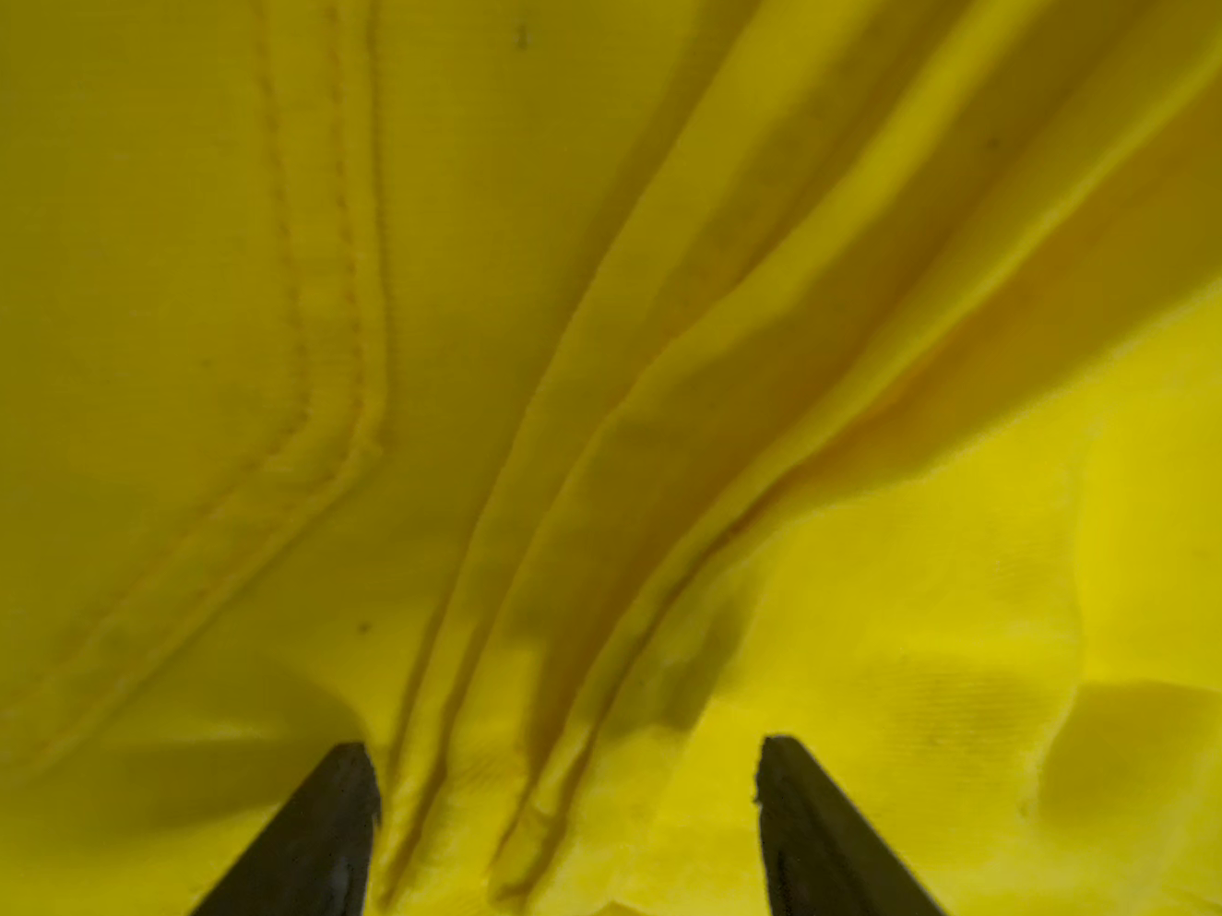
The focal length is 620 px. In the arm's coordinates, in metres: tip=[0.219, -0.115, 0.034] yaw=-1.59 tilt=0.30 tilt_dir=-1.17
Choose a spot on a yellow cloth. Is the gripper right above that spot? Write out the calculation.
Yellow cloth: pixel (551, 337)
Going straight down, the gripper lands at: (545, 774)
Error right in the picture ≈ 0.002 m
Error up in the picture ≈ 0.064 m
Picture right, in the arm's axes = (cos(yaw), sin(yaw)) = (cos(-1.59), sin(-1.59)) = (-0.019, -1.000)
Picture up, in the arm's axes = (-sin(yaw), cos(yaw)) = (1.000, -0.019)
Move = error right × picture right + error up × picture up = 0.002 × (-0.019, -1.000) + 0.064 × (1.000, -0.019) = (0.064, -0.003) m
Target = tip + move = (0.219, -0.115) + (0.064, -0.003) = (0.283, -0.118) m
Length of the move = √(0.064² + (-0.003)²) = 0.064 m
Lined up (within 0.02 m)? 0.064 ≥ 0.02, so no
